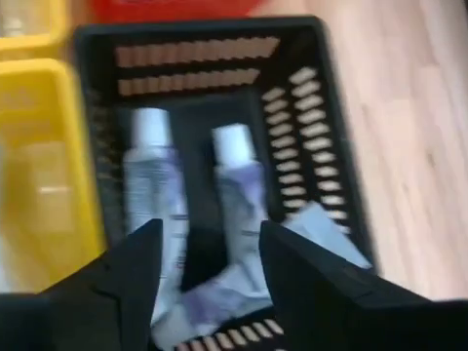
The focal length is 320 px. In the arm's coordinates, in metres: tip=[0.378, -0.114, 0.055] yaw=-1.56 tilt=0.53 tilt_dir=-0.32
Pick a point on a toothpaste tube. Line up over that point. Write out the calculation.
Toothpaste tube: at (154, 180)
Where the gripper would land: (185, 228)
Error right in the picture: about -0.019 m
Error up in the picture: about 0.022 m
Picture right, in the arm's axes = (cos(yaw), sin(yaw)) = (cos(-1.56), sin(-1.56)) = (0.011, -1.000)
Picture up, in the arm's axes = (-sin(yaw), cos(yaw)) = (1.000, 0.011)
Move = error right * picture right + error up * picture up = -0.019 * (0.011, -1.000) + 0.022 * (1.000, 0.011) = (0.022, 0.019) m
Goal = tip + move = (0.378, -0.114) + (0.022, 0.019) = (0.400, -0.095) m
Distance to move = sqrt(0.022^2 + 0.019^2) = 0.029 m
Lined up before moving (within 0.02 m)? 0.029 >= 0.02, so no
